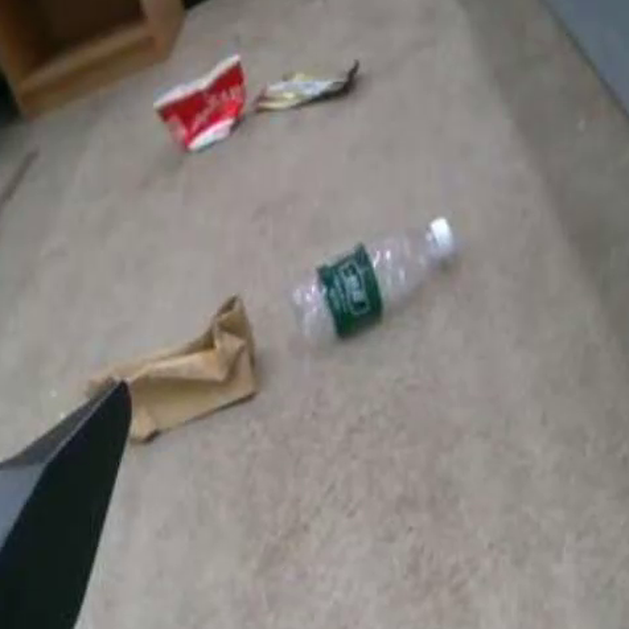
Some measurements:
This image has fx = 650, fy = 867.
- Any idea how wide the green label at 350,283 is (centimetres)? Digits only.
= 5.2
